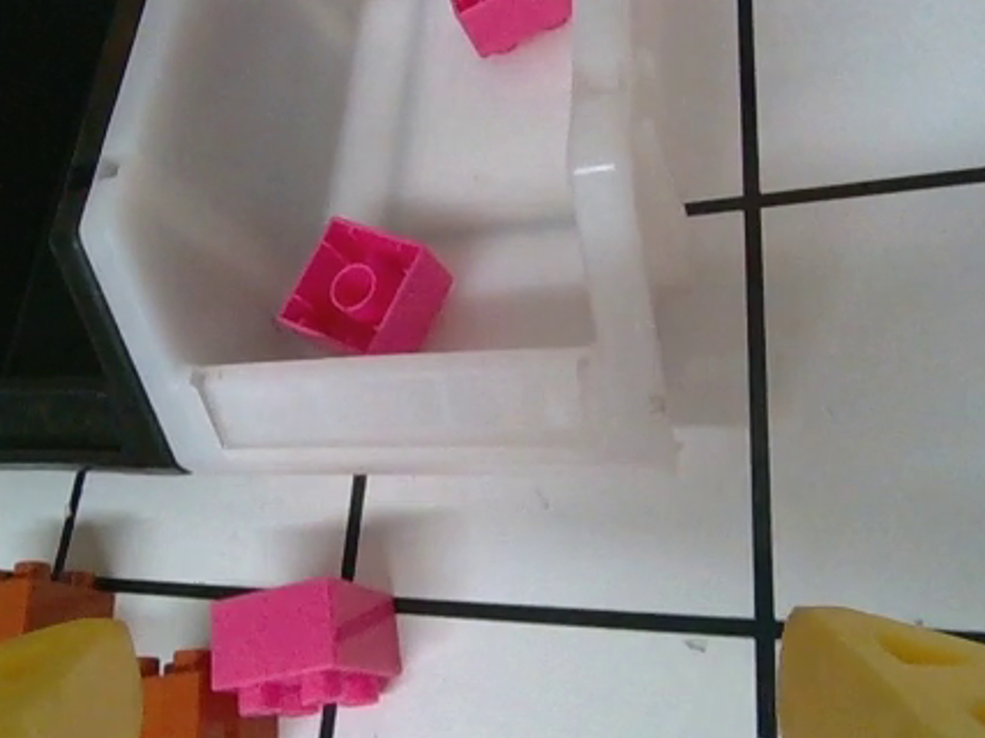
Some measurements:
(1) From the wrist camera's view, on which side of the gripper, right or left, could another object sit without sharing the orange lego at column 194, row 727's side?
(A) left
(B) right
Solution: (B)
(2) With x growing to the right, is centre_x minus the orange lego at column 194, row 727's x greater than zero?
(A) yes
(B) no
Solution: (A)
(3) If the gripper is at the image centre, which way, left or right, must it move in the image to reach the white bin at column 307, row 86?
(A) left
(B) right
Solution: (A)
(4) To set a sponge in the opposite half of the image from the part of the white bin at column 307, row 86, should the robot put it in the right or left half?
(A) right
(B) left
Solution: (A)
